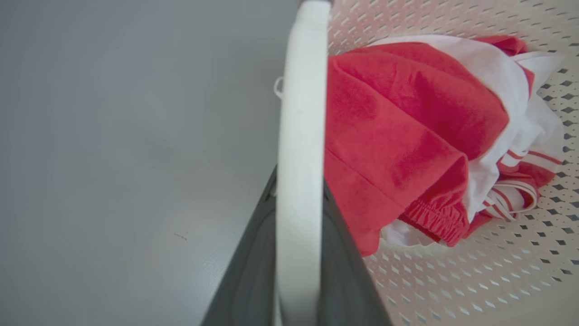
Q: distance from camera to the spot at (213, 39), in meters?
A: 0.188 meters
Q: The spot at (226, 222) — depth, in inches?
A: 8.4 inches
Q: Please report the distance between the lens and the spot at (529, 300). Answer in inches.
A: 5.6 inches
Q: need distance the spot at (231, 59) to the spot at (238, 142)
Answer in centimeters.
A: 7.4 centimeters
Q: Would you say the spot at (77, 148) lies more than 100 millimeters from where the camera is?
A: yes
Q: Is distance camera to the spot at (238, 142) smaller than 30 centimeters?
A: yes
